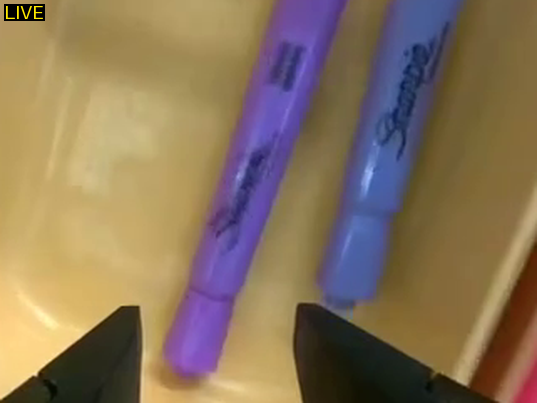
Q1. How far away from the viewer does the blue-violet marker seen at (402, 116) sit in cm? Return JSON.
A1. {"answer_cm": 15.1}

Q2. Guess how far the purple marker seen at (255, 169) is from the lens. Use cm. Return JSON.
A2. {"answer_cm": 15.5}

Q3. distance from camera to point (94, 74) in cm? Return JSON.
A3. {"answer_cm": 15.9}

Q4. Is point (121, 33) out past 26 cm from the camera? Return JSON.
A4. {"answer": false}

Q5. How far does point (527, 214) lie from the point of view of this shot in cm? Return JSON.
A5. {"answer_cm": 12.2}

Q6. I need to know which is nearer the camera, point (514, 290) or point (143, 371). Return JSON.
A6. {"answer": "point (514, 290)"}

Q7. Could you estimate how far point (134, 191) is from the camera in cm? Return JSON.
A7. {"answer_cm": 16.4}

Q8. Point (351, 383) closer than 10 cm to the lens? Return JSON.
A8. {"answer": true}

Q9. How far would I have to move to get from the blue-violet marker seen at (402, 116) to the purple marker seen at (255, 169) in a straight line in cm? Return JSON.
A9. {"answer_cm": 4.0}

